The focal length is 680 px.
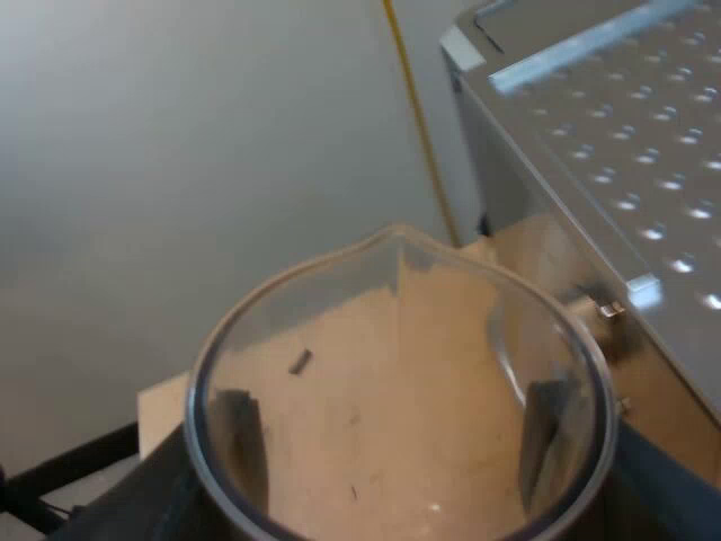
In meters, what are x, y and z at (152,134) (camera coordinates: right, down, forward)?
(-0.319, -0.225, 1.012)

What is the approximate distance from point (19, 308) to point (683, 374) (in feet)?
3.784

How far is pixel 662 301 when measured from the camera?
0.227 metres

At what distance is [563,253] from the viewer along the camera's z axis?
28.2 cm

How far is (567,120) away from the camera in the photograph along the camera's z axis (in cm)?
29.9

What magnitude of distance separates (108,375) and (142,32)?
648 mm

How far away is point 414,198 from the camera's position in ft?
3.879

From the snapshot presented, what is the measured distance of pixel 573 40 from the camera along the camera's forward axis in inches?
12.79

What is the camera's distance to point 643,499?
0.255 ft

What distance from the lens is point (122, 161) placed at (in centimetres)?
102.7

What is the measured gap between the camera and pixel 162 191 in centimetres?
106.8

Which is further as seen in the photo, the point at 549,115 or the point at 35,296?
the point at 35,296

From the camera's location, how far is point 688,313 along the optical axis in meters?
0.221

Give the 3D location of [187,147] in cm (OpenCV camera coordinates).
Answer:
(-27.4, -21.2, 103.4)

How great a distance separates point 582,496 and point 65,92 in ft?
3.319

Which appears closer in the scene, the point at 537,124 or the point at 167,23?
the point at 537,124

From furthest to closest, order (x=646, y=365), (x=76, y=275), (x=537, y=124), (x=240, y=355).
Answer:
(x=76, y=275), (x=537, y=124), (x=646, y=365), (x=240, y=355)

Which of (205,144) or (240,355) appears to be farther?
(205,144)

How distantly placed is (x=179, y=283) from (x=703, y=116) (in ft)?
3.354

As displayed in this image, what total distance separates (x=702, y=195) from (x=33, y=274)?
1.085m

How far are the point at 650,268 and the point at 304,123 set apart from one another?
876 millimetres

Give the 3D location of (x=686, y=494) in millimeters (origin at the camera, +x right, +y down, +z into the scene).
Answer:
(36, 24, 79)

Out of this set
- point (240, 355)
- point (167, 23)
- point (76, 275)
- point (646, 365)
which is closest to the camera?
point (240, 355)
